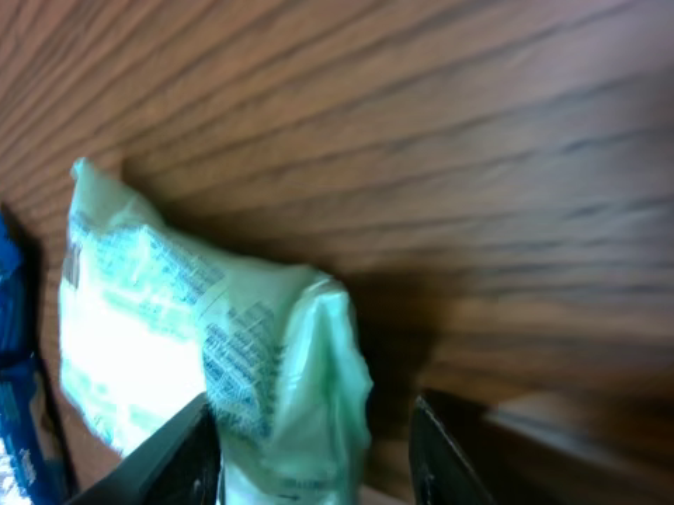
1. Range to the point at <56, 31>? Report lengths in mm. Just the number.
162
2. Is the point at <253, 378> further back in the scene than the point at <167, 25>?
No.
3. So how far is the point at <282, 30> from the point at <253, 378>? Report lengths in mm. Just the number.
76
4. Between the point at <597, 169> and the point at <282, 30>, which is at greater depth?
point at <282, 30>
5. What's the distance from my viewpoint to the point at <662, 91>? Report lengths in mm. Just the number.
66
